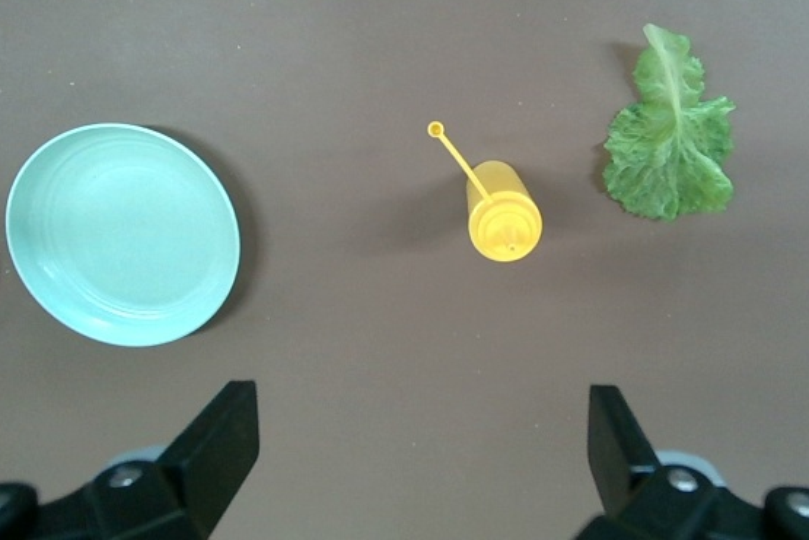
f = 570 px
Input: Tell me how wide the mint-green plate at x=123, y=226 is. (in cm)
Output: 19.8
Input: Tell me how far into the scene the yellow squeeze bottle at x=506, y=222 sits, measured from the camera. (in cm)
Output: 35.5
